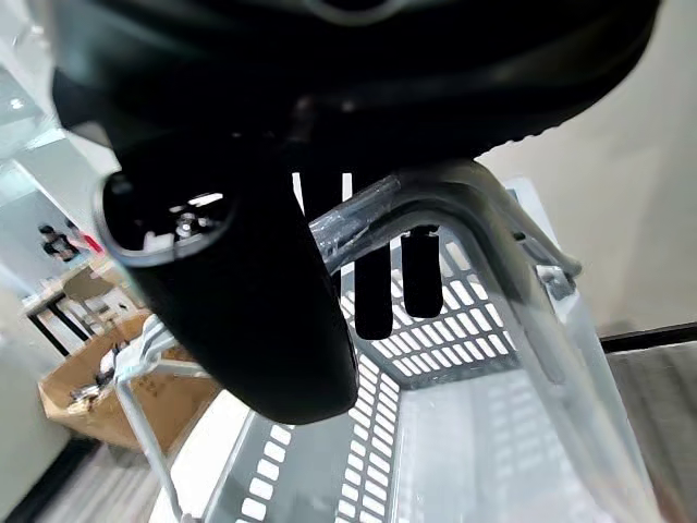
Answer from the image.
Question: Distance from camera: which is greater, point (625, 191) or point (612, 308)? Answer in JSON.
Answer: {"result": "point (612, 308)"}

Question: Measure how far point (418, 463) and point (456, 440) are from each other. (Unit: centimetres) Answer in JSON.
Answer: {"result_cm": 5.2}

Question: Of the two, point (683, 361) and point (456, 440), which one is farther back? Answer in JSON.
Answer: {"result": "point (683, 361)"}

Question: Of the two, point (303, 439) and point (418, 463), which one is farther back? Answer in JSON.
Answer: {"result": "point (418, 463)"}

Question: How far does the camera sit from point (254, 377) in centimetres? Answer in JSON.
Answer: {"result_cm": 6.4}

